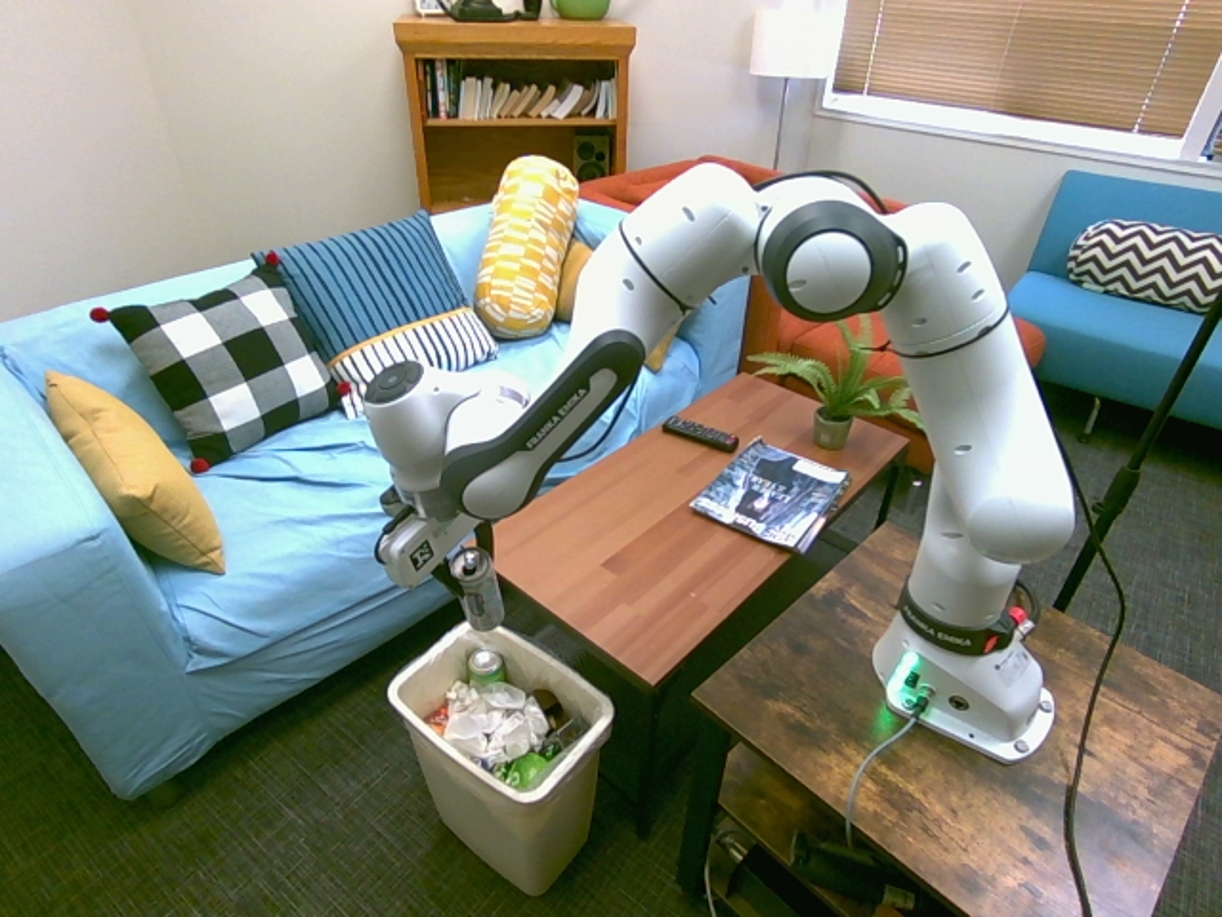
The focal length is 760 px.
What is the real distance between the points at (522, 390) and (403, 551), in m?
0.234
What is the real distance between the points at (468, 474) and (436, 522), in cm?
18.8
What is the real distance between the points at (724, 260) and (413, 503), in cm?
44.6
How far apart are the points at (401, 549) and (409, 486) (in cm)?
7.8
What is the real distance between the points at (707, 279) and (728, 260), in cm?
2.6
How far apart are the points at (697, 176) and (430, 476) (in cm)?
42.7
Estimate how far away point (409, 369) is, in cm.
80.8
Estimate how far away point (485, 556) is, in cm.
104.5
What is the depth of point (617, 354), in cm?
71.2
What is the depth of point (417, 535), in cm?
89.4
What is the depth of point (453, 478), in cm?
76.1
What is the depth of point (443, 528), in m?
0.931
